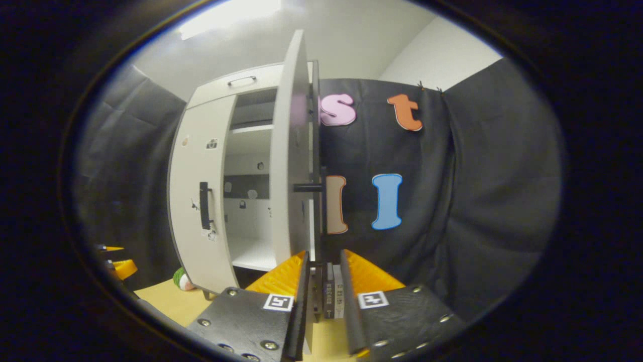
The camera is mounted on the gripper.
If I'm looking through this camera, how far away is point x=204, y=280? [cm] Round it. Leave out the unit.
36
If I'm looking through this camera, how far away is point x=412, y=294? [cm] Round it. Leave out the unit.
5
If I'm looking through this camera, how far away is point x=367, y=191? [cm] Round it. Leave out the unit.
75
If I'm looking through this camera, how far away is point x=260, y=300? [cm] Round it. Leave out the unit.
6
If I'm looking through this camera, how far away is point x=362, y=104? [cm] Round it. Leave out the unit.
77
If I'm looking through this camera, how far away is point x=193, y=235? [cm] Round it. Leave out the unit.
37
